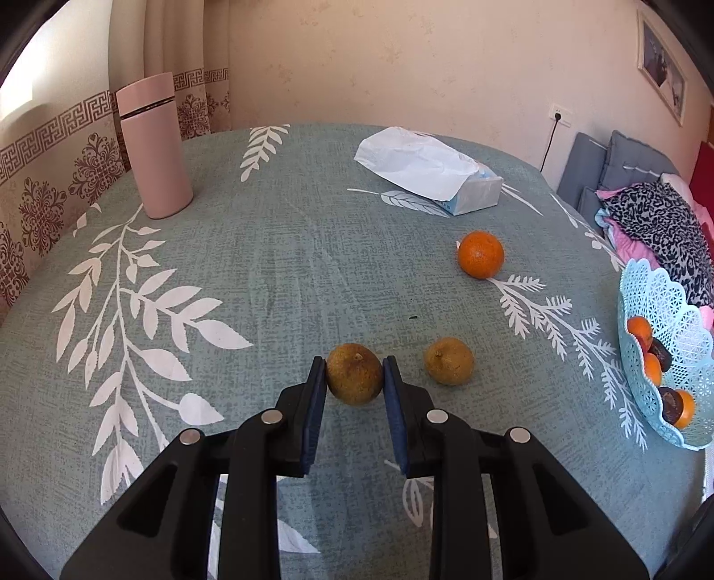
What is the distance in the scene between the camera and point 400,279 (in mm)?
204

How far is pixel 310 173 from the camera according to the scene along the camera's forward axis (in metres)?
0.31

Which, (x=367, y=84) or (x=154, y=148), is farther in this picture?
(x=367, y=84)

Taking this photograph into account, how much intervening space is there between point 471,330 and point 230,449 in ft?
0.54

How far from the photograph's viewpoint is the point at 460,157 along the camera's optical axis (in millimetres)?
242

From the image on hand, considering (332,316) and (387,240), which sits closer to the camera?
(332,316)

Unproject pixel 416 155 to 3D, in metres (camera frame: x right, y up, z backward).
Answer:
(0.064, 0.143, -0.254)

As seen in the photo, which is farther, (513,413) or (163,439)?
(513,413)

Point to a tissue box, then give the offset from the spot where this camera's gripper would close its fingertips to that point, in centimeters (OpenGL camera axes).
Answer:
(431, 171), offset (7.7, 15.8, -11.9)

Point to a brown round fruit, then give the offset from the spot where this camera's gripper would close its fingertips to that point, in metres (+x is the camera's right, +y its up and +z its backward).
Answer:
(355, 377), offset (0.001, 0.000, 0.020)

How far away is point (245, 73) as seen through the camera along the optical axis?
0.73m

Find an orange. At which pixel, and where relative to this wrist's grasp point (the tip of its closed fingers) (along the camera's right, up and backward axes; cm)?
(481, 254), offset (9.8, 6.6, -6.6)

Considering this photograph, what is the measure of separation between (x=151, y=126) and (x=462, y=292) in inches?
12.69

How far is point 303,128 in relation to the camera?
370mm

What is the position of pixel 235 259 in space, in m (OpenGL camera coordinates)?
(-0.093, 0.027, -0.202)

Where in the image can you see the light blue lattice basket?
(656, 307)

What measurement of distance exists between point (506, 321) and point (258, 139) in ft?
1.33

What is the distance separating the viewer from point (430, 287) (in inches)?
7.90

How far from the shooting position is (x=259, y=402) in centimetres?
13.4

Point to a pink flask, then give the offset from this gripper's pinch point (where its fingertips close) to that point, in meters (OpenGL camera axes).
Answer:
(154, 147), offset (-0.199, 0.182, -0.061)

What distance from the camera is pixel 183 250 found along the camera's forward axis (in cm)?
20.4

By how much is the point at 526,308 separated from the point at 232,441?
0.22 meters
